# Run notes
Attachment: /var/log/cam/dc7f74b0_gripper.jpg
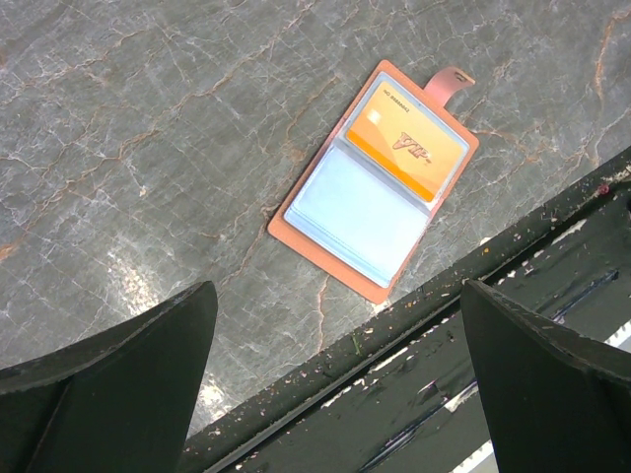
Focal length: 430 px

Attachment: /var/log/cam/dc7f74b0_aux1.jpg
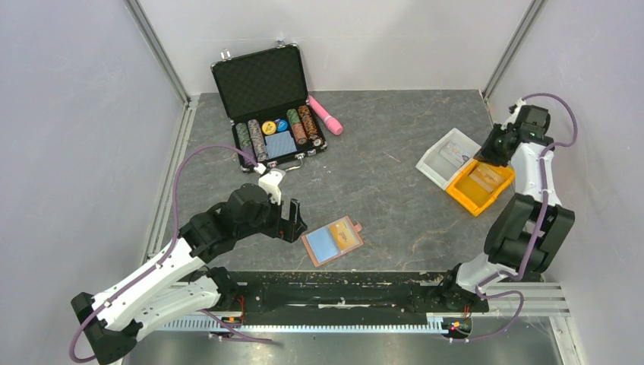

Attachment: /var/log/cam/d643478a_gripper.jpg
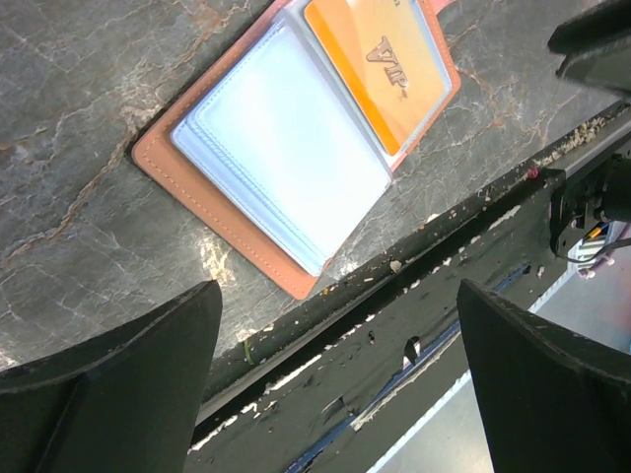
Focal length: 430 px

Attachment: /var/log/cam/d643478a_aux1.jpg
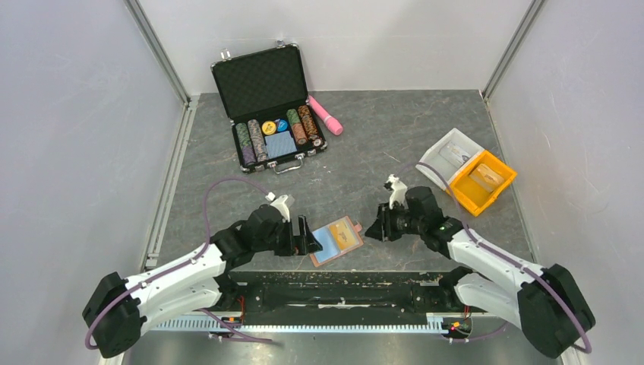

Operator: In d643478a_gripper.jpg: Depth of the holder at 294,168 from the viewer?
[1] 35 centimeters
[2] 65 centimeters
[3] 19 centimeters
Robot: 3
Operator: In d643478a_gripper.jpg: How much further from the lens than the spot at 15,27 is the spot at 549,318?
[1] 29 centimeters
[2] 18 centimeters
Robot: 1
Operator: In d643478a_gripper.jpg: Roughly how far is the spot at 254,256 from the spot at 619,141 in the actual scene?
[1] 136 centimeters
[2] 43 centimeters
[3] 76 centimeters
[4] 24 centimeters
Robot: 2
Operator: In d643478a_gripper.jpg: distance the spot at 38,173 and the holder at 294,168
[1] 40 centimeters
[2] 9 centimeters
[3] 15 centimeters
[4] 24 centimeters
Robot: 2
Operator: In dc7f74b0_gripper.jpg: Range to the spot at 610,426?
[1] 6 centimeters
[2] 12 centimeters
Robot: 1
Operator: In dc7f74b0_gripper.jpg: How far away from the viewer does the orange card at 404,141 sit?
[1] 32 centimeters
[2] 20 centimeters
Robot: 1
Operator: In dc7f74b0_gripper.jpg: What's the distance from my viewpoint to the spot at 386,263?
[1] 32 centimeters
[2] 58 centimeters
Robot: 1
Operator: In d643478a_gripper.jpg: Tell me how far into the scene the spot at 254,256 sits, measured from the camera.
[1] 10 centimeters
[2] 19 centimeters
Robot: 2
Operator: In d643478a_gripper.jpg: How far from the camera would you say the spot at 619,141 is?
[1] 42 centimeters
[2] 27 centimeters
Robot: 1
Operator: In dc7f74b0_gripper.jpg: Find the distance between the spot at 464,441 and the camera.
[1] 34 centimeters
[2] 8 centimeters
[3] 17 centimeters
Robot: 1
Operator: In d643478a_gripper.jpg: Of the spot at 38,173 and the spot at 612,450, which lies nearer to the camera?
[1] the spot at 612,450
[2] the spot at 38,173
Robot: 1
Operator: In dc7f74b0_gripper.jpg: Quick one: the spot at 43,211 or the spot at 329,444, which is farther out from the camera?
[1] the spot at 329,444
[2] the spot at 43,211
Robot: 1
